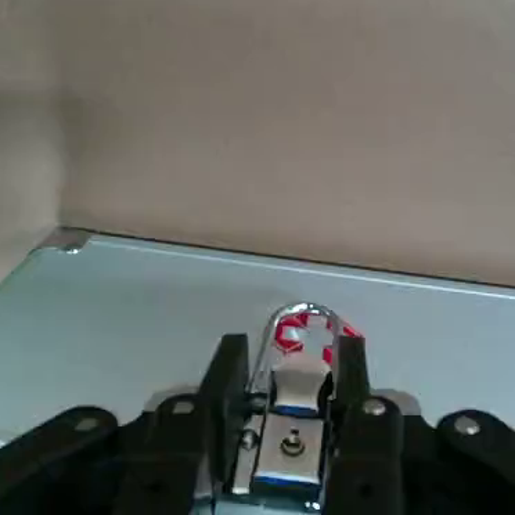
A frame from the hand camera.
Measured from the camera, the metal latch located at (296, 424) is fourteen centimetres away.
